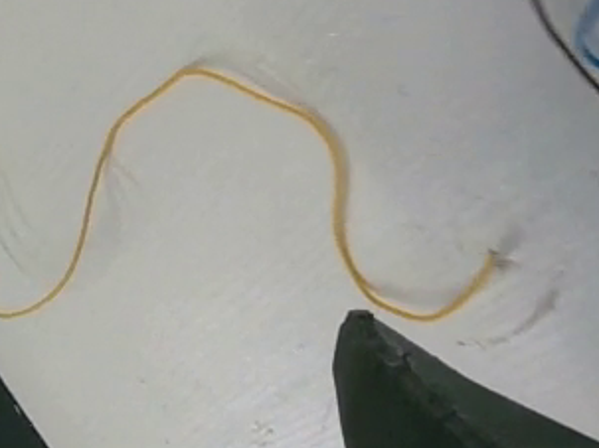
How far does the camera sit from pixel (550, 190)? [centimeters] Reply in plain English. Seen from the camera, pixel (550, 190) lies at a depth of 24.7 cm.
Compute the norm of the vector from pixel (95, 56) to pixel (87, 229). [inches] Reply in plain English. The real-world distance between pixel (95, 56) and pixel (87, 229) is approximately 2.8 in.
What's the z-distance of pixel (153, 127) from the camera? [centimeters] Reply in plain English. Pixel (153, 127) lies at roughly 30.3 cm from the camera.
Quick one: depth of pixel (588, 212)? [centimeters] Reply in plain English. The estimated depth of pixel (588, 212) from the camera is 24.4 cm.
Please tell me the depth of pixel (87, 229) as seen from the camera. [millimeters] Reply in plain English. Relative to the camera, pixel (87, 229) sits at a depth of 334 mm.
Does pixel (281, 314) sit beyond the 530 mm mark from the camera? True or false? False.
